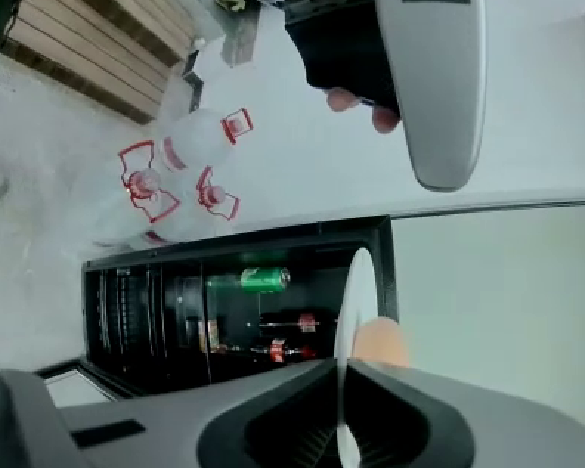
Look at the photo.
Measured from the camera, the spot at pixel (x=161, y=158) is 34.2 in away.
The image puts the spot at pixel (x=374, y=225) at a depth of 12.5 in.
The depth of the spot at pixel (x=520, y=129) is 23.6 in.
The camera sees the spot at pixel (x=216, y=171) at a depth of 36.1 in.
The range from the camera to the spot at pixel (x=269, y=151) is 40.1 in.
